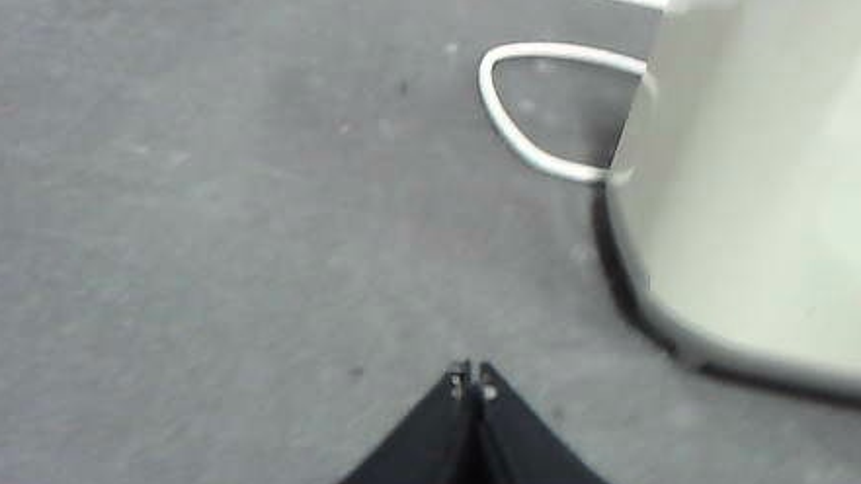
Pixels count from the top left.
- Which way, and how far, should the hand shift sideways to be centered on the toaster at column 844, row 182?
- It comes to 12.4 centimeters right.
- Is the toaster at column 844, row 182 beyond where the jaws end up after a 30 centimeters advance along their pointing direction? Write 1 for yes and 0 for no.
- 0
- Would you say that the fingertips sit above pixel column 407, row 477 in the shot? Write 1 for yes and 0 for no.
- 1.
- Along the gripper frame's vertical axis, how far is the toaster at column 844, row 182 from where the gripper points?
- Go 2.2 centimeters down.
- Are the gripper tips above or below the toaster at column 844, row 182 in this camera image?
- The gripper tips appear below the toaster at column 844, row 182 in the camera image.
